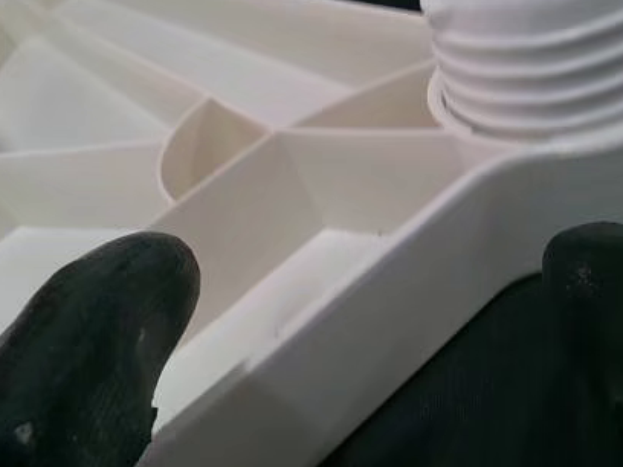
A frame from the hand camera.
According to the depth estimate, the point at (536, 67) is 102 millimetres from the camera.
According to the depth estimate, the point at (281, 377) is 107 millimetres from the camera.
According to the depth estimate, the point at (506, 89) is 107 millimetres from the camera.
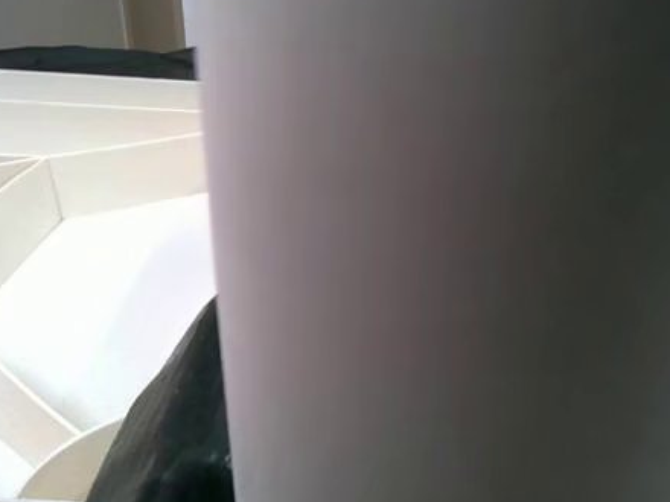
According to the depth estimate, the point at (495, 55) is 47 millimetres from the camera.
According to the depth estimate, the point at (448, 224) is 54 millimetres from the camera.
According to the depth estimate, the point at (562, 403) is 60 millimetres from the camera.
